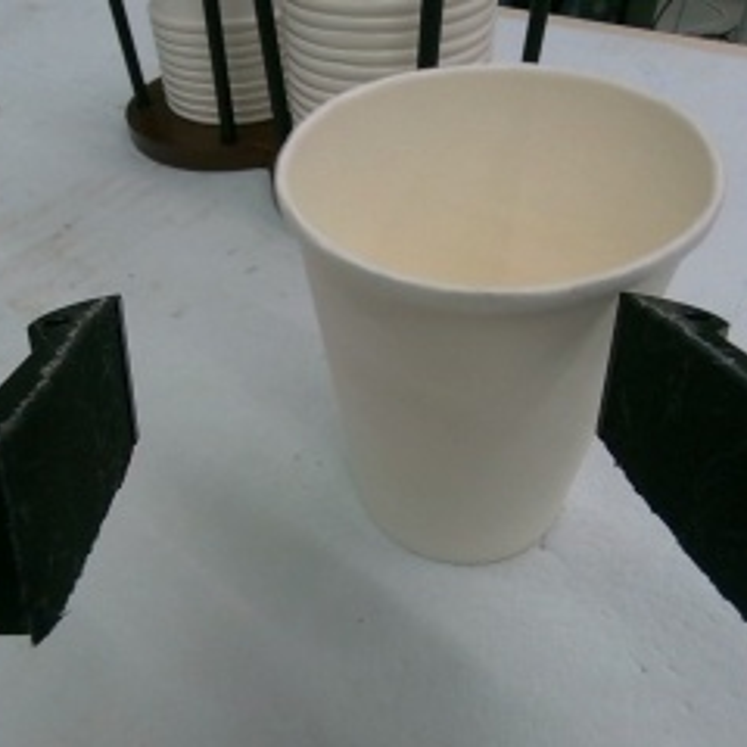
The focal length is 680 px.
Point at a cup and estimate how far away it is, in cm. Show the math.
Pixel: (499, 194)
Edges: (352, 463), (557, 71)
Size in pixels = √((557 - 352)² + (463 - 71)²) = 442 px
Physical size ≈ 9.2 cm
Distance from the camera = focal length × physical size / size in pixels = 680 × 9.2 / 442 = 14.2 cm
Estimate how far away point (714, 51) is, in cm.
35.5
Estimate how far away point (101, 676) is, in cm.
14.6
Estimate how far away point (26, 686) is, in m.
0.146
